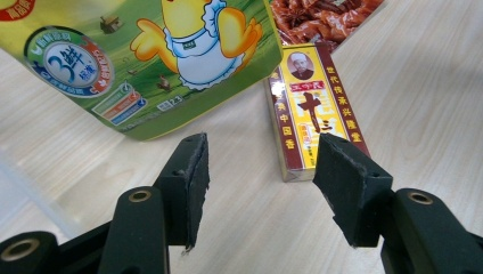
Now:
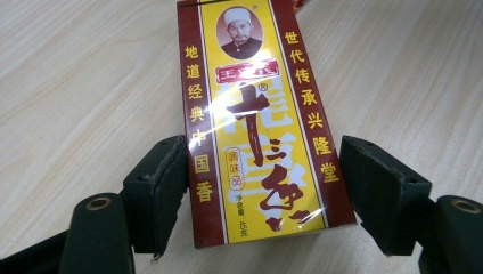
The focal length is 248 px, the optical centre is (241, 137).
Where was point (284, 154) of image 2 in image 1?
[331, 127]
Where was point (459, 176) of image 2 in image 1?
[431, 151]
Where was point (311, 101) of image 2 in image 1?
[344, 102]
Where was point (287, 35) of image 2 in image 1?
[328, 68]
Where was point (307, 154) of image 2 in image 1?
[343, 128]
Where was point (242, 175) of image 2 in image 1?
[309, 136]
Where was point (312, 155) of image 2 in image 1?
[346, 129]
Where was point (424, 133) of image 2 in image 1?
[409, 127]
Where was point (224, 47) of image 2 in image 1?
[293, 73]
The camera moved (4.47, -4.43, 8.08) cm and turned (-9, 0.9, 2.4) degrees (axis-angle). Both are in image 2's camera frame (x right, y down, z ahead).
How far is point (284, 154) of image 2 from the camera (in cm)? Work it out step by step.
Same point in image 1: (331, 127)
Lens distortion: small
Without the rotation = (331, 127) rotated by (9, -0.9, -2.4) degrees = (327, 84)
Shift in y = 84 − 154 = -70 px
Pixels from centre = 84 − 137 = -53 px
Depth = (focal length × move down − pixels from centre × move ahead) / shift = (248 × (-4.43) − (-53) × 8.08) / (-70) = (-1098.64 − (-428.24)) / (-70) = -670.4 / (-70) = 9.6 cm
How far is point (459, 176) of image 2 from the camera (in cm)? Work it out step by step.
Same point in image 1: (431, 151)
Lens distortion: small
Without the rotation = (431, 151) rotated by (9, -0.9, -2.4) degrees = (426, 104)
Shift in y = 104 − 176 = -72 px
Pixels from centre = 104 − 137 = -33 px
Depth = (focal length × move down − pixels from centre × move ahead) / shift = (248 × (-4.43) − (-33) × 8.08) / (-72) = (-1098.64 − (-266.64)) / (-72) = -832 / (-72) = 11.6 cm
